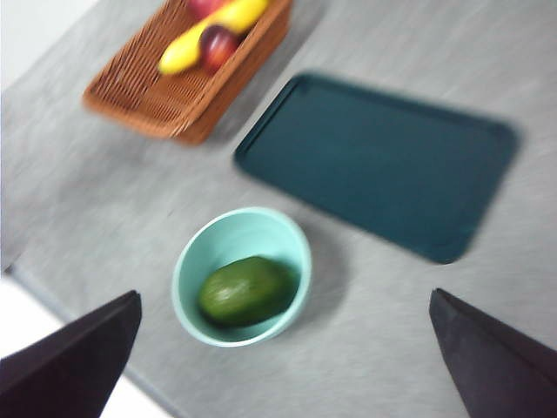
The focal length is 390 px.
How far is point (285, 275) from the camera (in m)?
0.341
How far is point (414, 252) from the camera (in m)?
0.343
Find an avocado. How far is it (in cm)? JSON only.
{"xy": [252, 289], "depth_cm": 32.3}
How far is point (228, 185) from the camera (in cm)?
44.4
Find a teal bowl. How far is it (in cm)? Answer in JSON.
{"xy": [246, 232], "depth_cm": 37.3}
